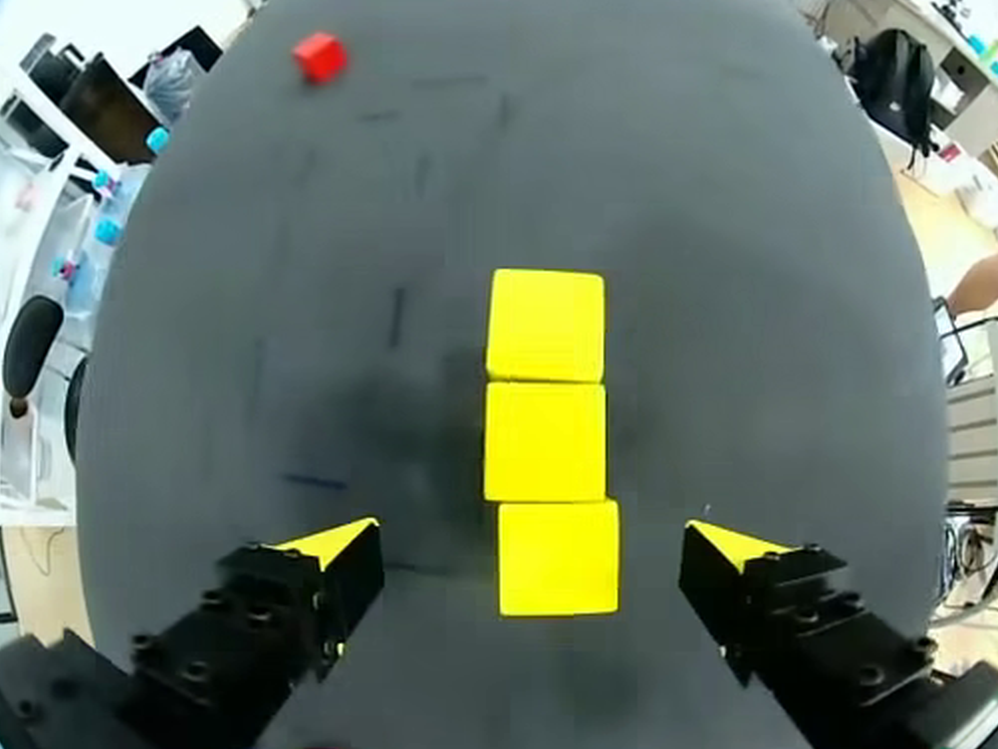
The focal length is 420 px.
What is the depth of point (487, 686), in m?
0.167
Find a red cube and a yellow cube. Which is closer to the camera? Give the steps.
Red cube: pixel (321, 54), depth ≈ 22.7 cm
Yellow cube: pixel (546, 313), depth ≈ 11.3 cm
Comparison: 11.3 < 22.7
Closer: yellow cube
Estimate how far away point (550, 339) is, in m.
0.111
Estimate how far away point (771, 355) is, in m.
0.203
